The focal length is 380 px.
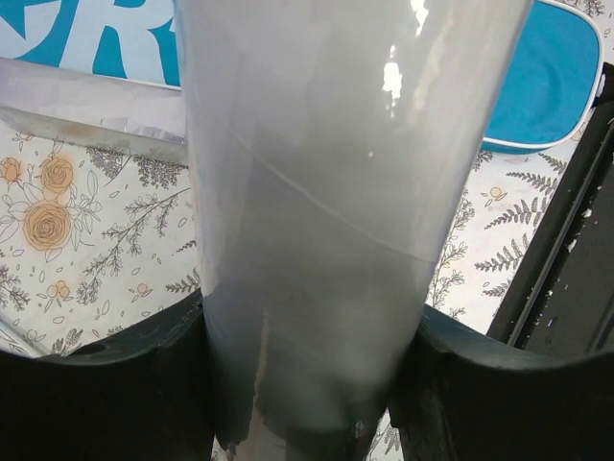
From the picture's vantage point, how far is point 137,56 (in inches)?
11.06

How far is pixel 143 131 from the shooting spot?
0.244 m

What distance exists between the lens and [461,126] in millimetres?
60

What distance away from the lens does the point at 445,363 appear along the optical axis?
7.2 cm

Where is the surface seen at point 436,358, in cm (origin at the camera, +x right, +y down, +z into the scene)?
(2.6, 2.6, 7.6)

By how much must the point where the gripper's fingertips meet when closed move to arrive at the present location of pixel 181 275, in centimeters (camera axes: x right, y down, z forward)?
(-9.4, 1.2, 13.4)

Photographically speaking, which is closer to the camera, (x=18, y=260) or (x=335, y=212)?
(x=335, y=212)

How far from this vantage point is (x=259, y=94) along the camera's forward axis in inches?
2.20

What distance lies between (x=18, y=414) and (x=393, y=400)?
95 millimetres

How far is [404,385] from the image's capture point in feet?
0.333

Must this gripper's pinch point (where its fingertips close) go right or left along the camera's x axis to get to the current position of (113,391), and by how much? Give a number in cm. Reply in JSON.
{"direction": "left", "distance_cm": 2.8}

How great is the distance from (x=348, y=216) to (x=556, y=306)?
10.67 inches

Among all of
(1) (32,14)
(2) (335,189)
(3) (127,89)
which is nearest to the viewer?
(2) (335,189)

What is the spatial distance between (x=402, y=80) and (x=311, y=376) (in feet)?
0.198

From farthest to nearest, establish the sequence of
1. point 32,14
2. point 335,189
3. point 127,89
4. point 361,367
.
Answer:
point 32,14
point 127,89
point 361,367
point 335,189

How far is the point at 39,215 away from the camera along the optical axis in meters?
0.292

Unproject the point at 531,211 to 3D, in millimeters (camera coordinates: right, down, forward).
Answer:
(164, -16, 272)

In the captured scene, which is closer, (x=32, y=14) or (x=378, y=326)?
(x=378, y=326)

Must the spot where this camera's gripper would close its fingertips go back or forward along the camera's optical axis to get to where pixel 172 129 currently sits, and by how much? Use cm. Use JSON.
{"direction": "forward", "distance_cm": 9.3}

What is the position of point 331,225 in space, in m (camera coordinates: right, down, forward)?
(0.004, -0.001, 0.063)

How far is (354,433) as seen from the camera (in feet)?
0.312

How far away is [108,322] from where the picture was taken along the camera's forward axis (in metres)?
0.283

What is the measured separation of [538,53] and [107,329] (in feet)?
1.213

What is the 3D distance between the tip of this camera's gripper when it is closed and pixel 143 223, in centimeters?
18.8

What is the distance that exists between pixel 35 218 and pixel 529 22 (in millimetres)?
394

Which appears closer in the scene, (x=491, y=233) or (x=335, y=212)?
(x=335, y=212)

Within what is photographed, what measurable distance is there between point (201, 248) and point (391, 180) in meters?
0.042
